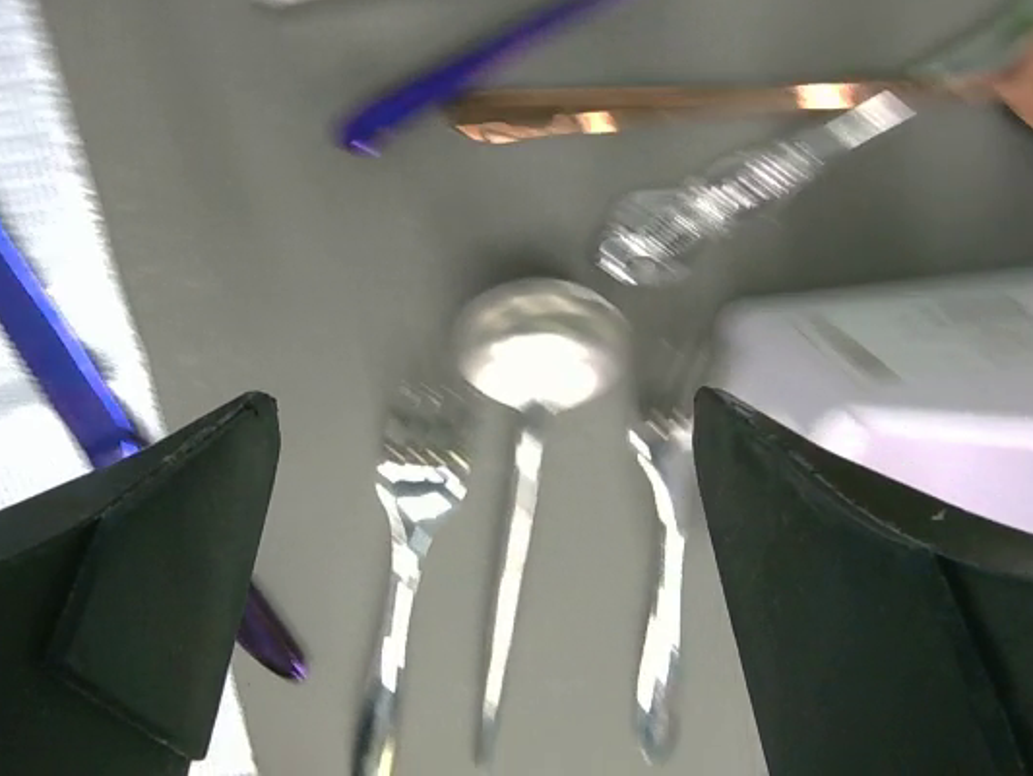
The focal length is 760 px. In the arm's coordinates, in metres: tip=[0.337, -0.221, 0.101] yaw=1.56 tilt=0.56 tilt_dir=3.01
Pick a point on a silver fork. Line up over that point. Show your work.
Silver fork: at (421, 474)
Where the gripper would land: (465, 290)
Error right in the picture ~ -0.016 m
Error up in the picture ~ -0.064 m
Picture right, in the arm's axes = (cos(yaw), sin(yaw)) = (cos(1.56), sin(1.56)) = (0.011, 1.000)
Picture up, in the arm's axes = (-sin(yaw), cos(yaw)) = (-1.000, 0.011)
Move = error right * picture right + error up * picture up = -0.016 * (0.011, 1.000) + (-0.064) * (-1.000, 0.011) = (0.064, -0.017) m
Target = tip + move = (0.337, -0.221) + (0.064, -0.017) = (0.401, -0.238) m
Length of the move = sqrt(0.064**2 + (-0.017)**2) = 0.066 m
Lined up to begin with (within 0.02 m)? 0.066 >= 0.02, so no
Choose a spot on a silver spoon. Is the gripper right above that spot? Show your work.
Silver spoon: at (537, 340)
Where the gripper would land: (465, 290)
Error right in the picture ~ 0.020 m
Error up in the picture ~ -0.012 m
Picture right, in the arm's axes = (cos(yaw), sin(yaw)) = (cos(1.56), sin(1.56)) = (0.011, 1.000)
Picture up, in the arm's axes = (-sin(yaw), cos(yaw)) = (-1.000, 0.011)
Move = error right * picture right + error up * picture up = 0.020 * (0.011, 1.000) + (-0.012) * (-1.000, 0.011) = (0.012, 0.020) m
Target = tip + move = (0.337, -0.221) + (0.012, 0.020) = (0.349, -0.201) m
Length of the move = sqrt(0.012**2 + 0.020**2) = 0.023 m
Lined up (within 0.02 m)? 0.023 >= 0.02, so no
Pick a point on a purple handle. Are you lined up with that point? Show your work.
Purple handle: at (438, 86)
Where the gripper would land: (465, 290)
Error right in the picture ~ -0.007 m
Error up in the picture ~ 0.059 m
Picture right, in the arm's axes = (cos(yaw), sin(yaw)) = (cos(1.56), sin(1.56)) = (0.011, 1.000)
Picture up, in the arm's axes = (-sin(yaw), cos(yaw)) = (-1.000, 0.011)
Move = error right * picture right + error up * picture up = -0.007 * (0.011, 1.000) + 0.059 * (-1.000, 0.011) = (-0.059, -0.006) m
Target = tip + move = (0.337, -0.221) + (-0.059, -0.006) = (0.278, -0.227) m
Length of the move = sqrt((-0.059)**2 + (-0.006)**2) = 0.059 m
Lined up (within 0.02 m)? 0.059 >= 0.02, so no
